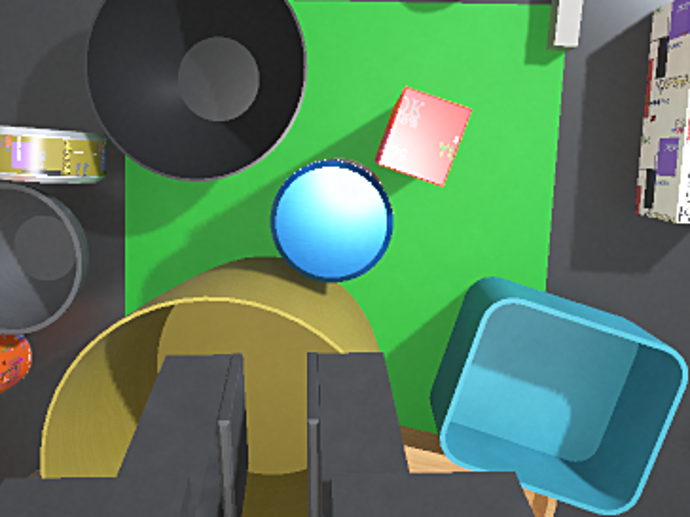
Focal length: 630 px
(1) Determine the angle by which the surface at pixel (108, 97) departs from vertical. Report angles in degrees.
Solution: 21
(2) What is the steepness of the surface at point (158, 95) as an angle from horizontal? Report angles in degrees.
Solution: 48
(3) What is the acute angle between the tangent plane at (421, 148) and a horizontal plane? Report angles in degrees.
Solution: 0
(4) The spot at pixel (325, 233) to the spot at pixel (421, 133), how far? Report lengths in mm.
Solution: 86
